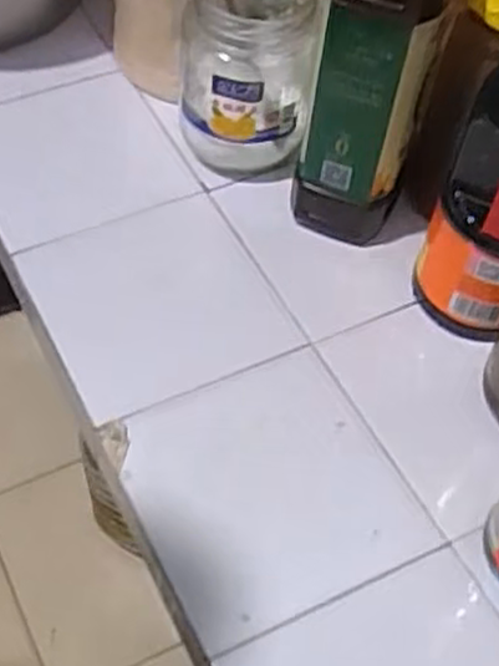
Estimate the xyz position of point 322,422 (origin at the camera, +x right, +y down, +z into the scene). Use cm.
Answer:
(4.4, 5.4, 54.2)

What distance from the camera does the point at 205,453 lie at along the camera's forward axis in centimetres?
52.4

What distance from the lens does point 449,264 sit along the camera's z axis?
55.2 centimetres

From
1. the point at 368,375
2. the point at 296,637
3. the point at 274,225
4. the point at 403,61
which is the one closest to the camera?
the point at 296,637

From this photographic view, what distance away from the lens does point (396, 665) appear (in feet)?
1.537

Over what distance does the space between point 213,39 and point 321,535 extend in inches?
12.48

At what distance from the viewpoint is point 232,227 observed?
0.639 meters

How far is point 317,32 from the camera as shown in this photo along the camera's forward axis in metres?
0.579

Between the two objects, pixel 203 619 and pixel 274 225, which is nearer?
pixel 203 619

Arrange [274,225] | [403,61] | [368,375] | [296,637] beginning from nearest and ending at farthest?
[296,637]
[403,61]
[368,375]
[274,225]

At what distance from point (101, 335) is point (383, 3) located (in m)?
0.254

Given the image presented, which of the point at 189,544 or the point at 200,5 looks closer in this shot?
the point at 189,544

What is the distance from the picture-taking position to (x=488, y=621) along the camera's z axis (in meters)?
0.486

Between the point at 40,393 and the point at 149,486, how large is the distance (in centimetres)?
83.4

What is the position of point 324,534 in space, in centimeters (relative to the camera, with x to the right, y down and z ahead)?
(4.1, 11.2, 49.9)

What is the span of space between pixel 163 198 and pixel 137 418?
19.3 cm

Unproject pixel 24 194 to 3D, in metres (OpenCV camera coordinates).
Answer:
(-0.164, -0.100, 0.638)

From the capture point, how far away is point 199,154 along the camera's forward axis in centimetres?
64.4

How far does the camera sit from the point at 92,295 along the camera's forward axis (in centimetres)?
58.4

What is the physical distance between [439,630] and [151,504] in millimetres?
169

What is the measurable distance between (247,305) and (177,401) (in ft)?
0.284

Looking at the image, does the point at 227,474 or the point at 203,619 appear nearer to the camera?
the point at 203,619

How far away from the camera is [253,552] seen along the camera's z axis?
48.9 centimetres
